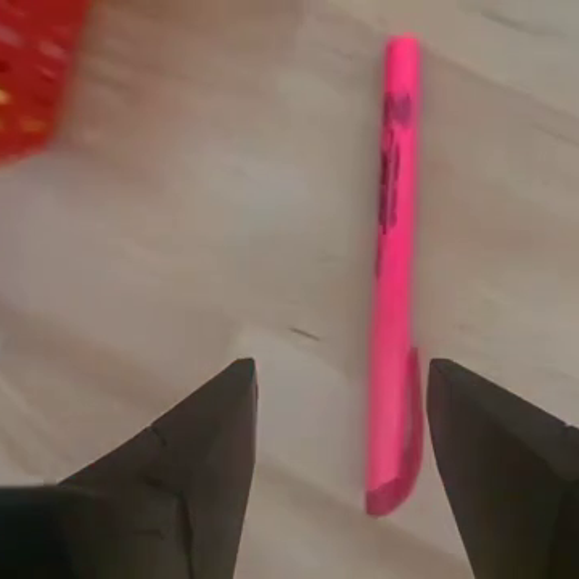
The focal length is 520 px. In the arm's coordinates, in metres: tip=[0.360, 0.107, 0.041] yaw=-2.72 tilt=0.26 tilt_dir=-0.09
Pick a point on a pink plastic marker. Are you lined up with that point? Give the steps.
Pink plastic marker: pixel (394, 393)
Going straight down, the gripper lands at: (367, 320)
Offset right in the picture ≈ 0.009 m
Offset up in the picture ≈ -0.021 m
Picture right, in the arm's axes = (cos(yaw), sin(yaw)) = (cos(-2.72), sin(-2.72)) = (-0.912, -0.409)
Picture up, in the arm's axes = (-sin(yaw), cos(yaw)) = (0.409, -0.912)
Move = offset right × picture right + offset up × picture up = 0.009 × (-0.912, -0.409) + (-0.021) × (0.409, -0.912) = (-0.017, 0.015) m
Target = tip + move = (0.360, 0.107) + (-0.017, 0.015) = (0.343, 0.122) m
Distance to move = √((-0.017)² + 0.015²) = 0.023 m
Lined up (within 0.02 m)? 0.023 ≥ 0.02, so no
